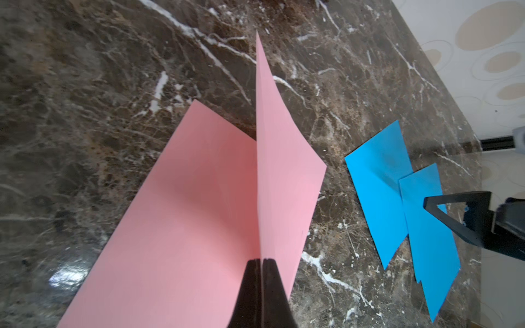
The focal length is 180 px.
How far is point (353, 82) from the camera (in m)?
0.315
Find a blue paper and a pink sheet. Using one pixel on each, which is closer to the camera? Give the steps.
Blue paper: at (432, 244), depth ≈ 39.5 cm
Pink sheet: at (165, 277), depth ≈ 15.8 cm
Depths: 15.8 < 39.5
Answer: pink sheet
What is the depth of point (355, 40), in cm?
32.8
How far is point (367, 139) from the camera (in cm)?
31.8
